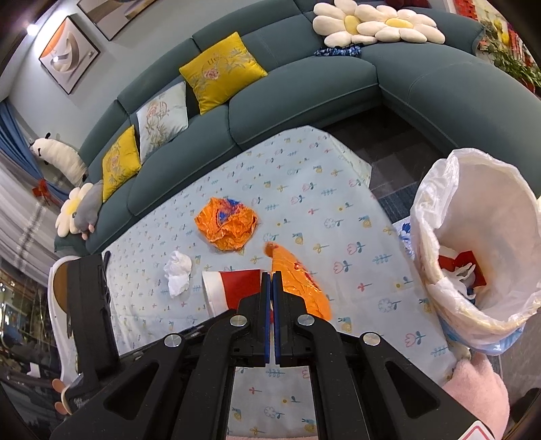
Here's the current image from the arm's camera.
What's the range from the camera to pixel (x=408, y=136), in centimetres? About 81.3 centimetres from the camera.
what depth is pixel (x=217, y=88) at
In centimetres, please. The depth is 92.8 centimetres.
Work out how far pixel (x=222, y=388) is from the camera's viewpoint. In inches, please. Depth: 1.9 inches.
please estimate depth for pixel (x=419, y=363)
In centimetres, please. Pixel (x=419, y=363) sits about 14.5 centimetres away.
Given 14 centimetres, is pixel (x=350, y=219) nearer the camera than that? No
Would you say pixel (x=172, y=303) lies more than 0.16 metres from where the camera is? Yes
